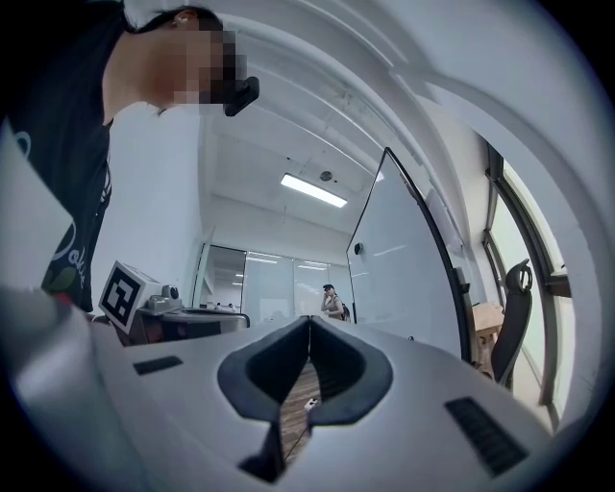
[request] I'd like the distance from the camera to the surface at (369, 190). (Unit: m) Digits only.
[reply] 2.99
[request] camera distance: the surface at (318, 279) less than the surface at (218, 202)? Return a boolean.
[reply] false
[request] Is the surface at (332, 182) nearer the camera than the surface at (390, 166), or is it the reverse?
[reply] surface at (390, 166)
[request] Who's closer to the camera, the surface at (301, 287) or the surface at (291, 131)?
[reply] surface at (291, 131)
